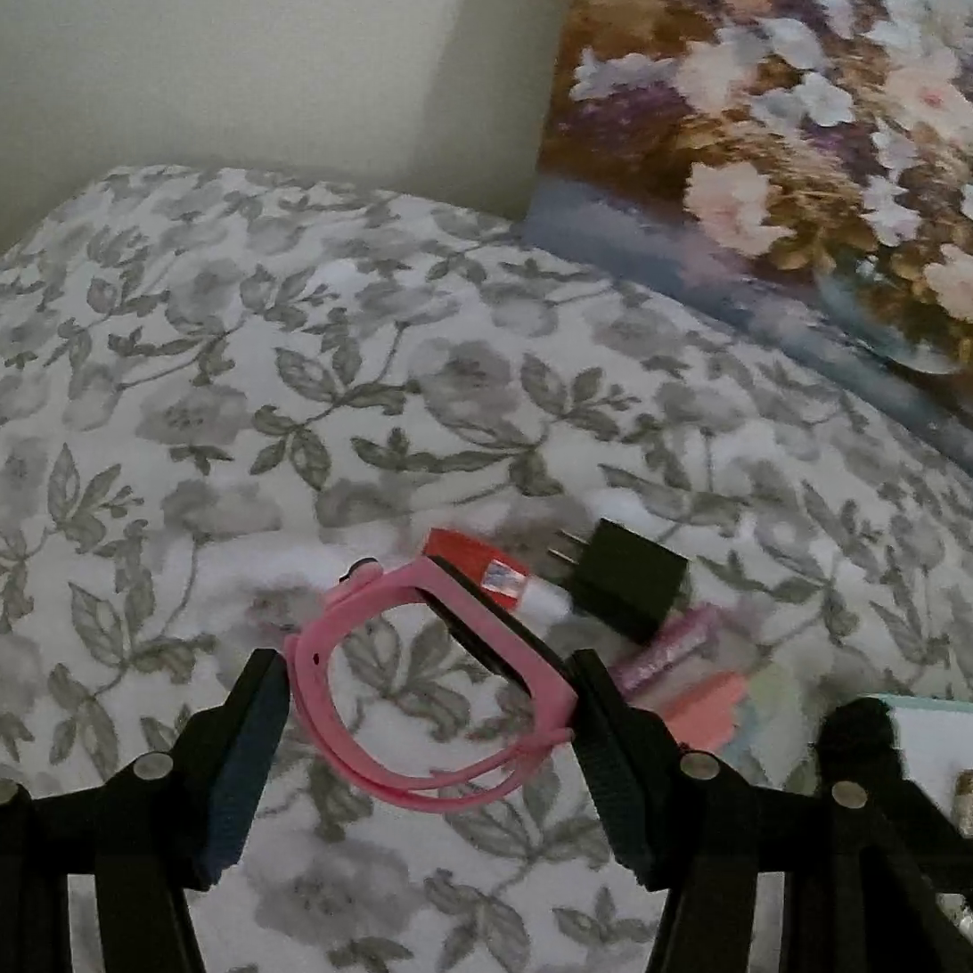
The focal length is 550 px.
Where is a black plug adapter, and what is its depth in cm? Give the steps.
Pixel: (627, 581)
Edge pixels: (591, 613), (635, 533)
Size in pixels = √((635 - 591)² + (613 - 533)²) = 91 px
True size ≈ 4.3 cm
Distance from the camera = focal length × true size / size in pixels = 550 × 4.3 / 91 = 26.0 cm
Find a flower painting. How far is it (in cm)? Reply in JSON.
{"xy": [707, 146], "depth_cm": 27.4}
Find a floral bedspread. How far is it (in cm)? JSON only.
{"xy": [222, 388], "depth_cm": 31.6}
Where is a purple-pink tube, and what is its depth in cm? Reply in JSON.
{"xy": [682, 637], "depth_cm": 24.3}
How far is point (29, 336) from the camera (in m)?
0.342
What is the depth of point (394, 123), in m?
0.402
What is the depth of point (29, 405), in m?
0.309
